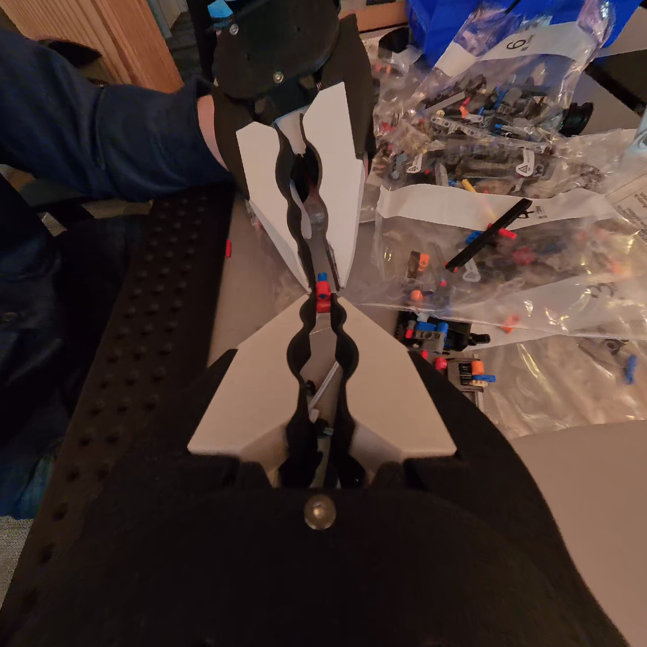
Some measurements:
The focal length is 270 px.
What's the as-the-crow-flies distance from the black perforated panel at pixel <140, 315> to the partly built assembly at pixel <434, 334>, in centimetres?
25.2
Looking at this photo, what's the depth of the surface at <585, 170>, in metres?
0.239
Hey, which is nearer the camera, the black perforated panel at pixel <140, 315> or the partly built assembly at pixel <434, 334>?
partly built assembly
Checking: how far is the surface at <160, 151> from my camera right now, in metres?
0.289
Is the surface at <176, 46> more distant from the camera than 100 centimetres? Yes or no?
yes
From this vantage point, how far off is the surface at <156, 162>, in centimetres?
29.7
